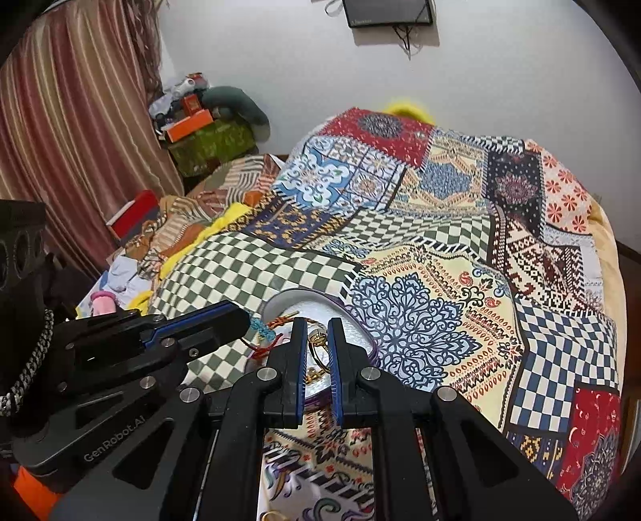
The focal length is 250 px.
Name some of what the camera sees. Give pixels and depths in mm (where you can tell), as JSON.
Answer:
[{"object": "teal braid", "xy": [262, 328]}, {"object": "tray", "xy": [296, 301], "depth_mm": 207}]

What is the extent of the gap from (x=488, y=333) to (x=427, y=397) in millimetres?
132

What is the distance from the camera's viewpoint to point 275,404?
6.7cm

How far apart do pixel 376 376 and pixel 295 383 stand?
0.027 metres

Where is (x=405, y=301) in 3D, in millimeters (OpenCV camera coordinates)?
(83, 33, 209)

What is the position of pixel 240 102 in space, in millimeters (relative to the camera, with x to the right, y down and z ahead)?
(-438, -983, 1222)

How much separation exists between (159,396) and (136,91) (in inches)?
78.43

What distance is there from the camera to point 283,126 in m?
1.429

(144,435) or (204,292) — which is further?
(204,292)

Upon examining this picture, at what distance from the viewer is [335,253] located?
270 mm

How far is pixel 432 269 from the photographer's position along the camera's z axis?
0.232 meters

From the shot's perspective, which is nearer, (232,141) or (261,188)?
(261,188)

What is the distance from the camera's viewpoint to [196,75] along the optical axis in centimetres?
116.8

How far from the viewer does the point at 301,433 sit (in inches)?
5.83

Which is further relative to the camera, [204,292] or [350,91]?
[350,91]

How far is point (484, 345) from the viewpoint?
0.147 metres

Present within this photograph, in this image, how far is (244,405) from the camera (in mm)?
63

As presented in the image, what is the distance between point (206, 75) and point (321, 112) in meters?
0.945
